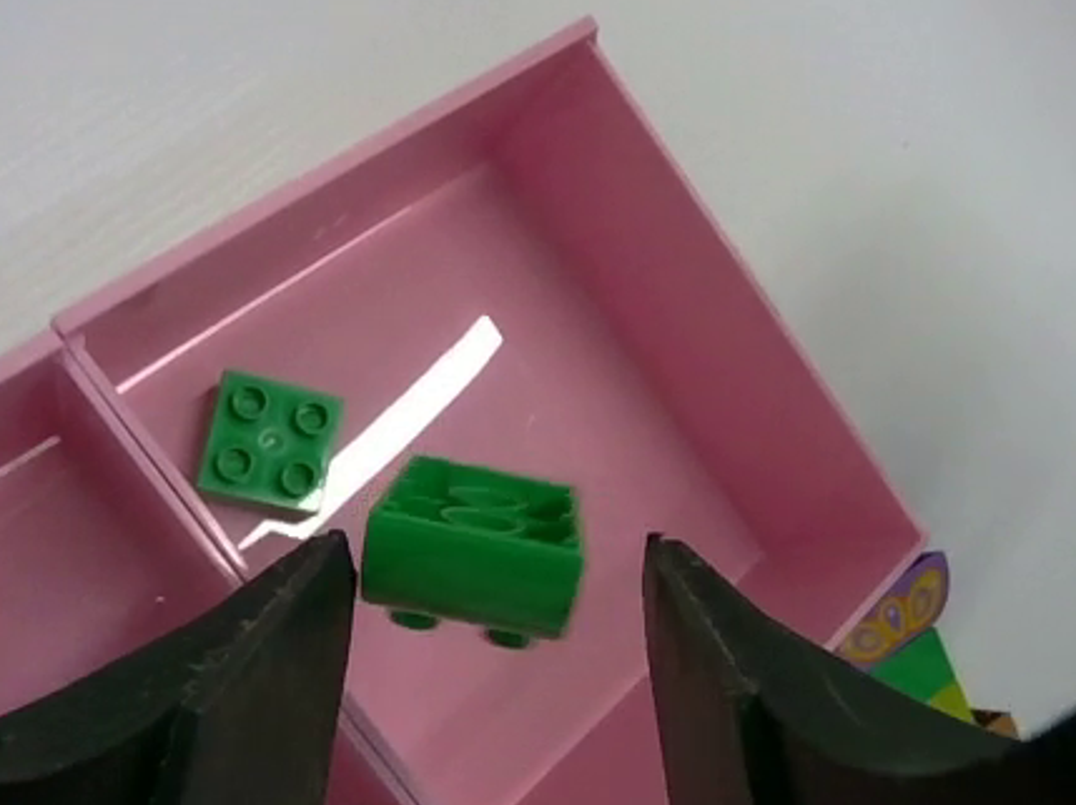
- the green brick at [475, 545] width: 32 mm
- camera depth of the wider pink bin at [555, 249]: 312 mm
